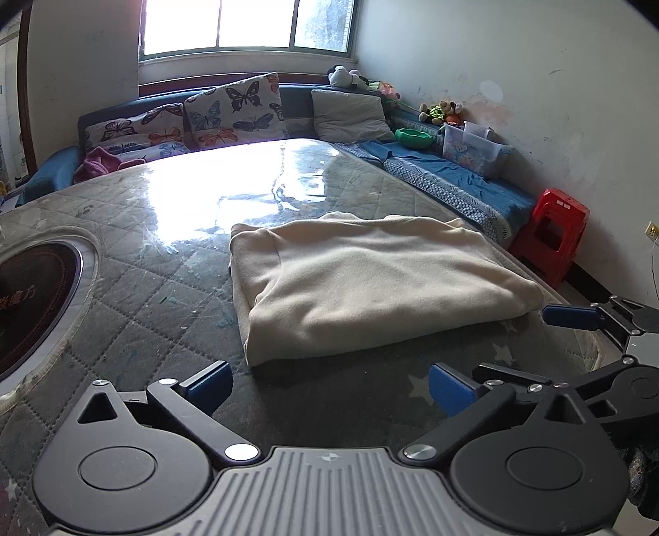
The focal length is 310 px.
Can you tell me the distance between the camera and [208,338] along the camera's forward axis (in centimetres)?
20.7

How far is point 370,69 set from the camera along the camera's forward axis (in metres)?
2.455

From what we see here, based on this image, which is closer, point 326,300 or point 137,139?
point 326,300

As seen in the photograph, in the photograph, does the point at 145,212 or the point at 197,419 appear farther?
the point at 145,212

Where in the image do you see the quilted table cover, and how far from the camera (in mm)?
[136, 268], 257 mm

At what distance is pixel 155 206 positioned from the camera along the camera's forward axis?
1.179 feet

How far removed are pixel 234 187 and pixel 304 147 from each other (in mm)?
252

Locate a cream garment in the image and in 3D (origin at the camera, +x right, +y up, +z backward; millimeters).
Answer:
(371, 289), at (29, 0, -224)

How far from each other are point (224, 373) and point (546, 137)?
2.151 metres

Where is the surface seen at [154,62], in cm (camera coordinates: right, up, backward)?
(-142.5, 182.1, -162.2)

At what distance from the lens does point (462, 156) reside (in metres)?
1.758

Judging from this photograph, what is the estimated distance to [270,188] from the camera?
42.4 cm

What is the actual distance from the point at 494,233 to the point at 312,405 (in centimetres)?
141.5

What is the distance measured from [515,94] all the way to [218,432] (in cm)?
230.7

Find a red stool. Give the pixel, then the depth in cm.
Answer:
[556,235], 139.2 cm

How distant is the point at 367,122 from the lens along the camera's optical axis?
6.668 ft

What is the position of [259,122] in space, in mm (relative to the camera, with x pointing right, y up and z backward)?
(-460, 1050, -1682)

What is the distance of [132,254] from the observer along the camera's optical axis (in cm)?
27.5

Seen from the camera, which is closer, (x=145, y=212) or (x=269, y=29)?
(x=145, y=212)

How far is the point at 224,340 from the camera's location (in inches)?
8.17

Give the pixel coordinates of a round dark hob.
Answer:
(33, 297)
